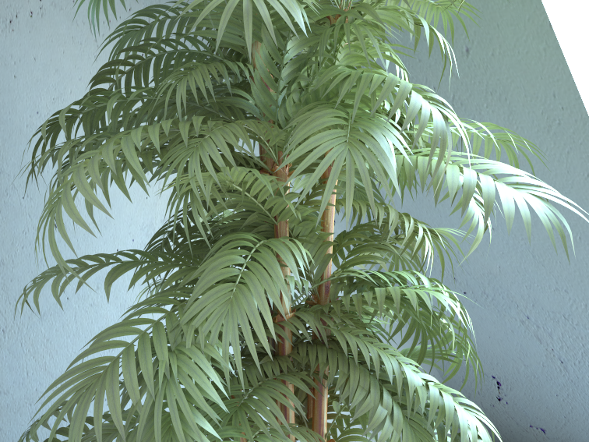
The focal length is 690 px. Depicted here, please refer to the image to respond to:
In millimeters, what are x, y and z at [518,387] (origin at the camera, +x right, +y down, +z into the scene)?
(872, 651, 2745)

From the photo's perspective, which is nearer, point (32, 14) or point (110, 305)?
point (32, 14)

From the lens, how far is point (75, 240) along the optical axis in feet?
6.85

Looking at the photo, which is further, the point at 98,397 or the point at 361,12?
the point at 361,12

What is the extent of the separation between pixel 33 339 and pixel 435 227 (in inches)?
53.8

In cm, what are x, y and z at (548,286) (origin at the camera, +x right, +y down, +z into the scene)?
(81, 21, 225)

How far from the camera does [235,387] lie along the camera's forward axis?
1.10 meters

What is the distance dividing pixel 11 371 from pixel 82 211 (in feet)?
1.69

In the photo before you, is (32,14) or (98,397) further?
(32,14)

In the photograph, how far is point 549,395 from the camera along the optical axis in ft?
8.67

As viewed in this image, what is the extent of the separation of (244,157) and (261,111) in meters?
0.09

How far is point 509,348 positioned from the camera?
261cm

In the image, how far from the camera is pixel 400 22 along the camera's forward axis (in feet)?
3.59

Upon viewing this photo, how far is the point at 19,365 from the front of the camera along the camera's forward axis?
199 cm

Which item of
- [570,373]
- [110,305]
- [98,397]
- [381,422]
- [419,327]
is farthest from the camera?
[570,373]

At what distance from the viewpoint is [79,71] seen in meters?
2.09

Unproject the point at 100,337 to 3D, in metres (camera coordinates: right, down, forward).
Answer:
(-0.27, 0.16, 0.95)

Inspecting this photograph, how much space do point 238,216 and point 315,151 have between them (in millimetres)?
348

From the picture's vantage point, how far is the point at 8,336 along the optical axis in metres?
1.97

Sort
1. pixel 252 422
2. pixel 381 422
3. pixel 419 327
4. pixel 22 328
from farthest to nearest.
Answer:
pixel 22 328 → pixel 419 327 → pixel 252 422 → pixel 381 422

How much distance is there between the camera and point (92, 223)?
2120mm

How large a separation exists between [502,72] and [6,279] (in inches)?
58.5

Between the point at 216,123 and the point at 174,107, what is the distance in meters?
0.18
